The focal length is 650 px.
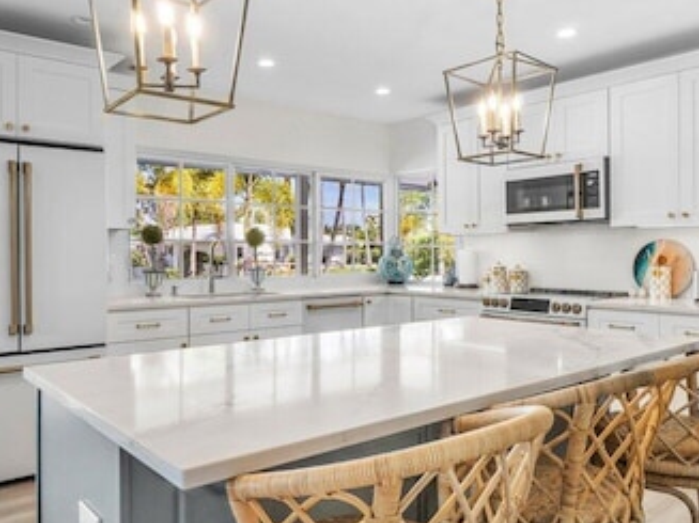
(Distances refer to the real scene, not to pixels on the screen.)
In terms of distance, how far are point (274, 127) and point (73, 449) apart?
4196mm

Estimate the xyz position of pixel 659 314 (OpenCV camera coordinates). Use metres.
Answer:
(1.73, 0.29, 3.67)

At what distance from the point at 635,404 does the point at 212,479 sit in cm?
93

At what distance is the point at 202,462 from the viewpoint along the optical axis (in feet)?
3.35

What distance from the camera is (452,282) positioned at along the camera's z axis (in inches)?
224

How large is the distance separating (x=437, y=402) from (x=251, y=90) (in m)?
4.05

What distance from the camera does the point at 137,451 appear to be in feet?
3.66

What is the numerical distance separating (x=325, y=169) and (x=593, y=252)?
2.34m

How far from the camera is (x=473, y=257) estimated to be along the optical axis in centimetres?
551

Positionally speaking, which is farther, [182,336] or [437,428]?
[182,336]

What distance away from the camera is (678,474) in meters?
1.72

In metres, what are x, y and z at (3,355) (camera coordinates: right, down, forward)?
(-1.79, 0.48, 3.35)

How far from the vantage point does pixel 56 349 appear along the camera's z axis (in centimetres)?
353

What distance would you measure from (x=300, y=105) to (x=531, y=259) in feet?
7.48

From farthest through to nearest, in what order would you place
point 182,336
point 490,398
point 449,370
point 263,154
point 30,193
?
1. point 263,154
2. point 182,336
3. point 30,193
4. point 449,370
5. point 490,398

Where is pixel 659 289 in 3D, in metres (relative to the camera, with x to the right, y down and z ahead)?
(1.97, 0.17, 4.18)

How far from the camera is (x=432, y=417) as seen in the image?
137 centimetres

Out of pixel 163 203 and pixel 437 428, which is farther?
pixel 163 203

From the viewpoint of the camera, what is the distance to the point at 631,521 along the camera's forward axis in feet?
4.76

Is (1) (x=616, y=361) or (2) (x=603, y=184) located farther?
(2) (x=603, y=184)

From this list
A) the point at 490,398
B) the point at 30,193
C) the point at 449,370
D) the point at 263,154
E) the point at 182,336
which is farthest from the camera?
the point at 263,154

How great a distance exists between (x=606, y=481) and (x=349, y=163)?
4.67 m

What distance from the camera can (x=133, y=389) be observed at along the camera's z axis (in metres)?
1.52
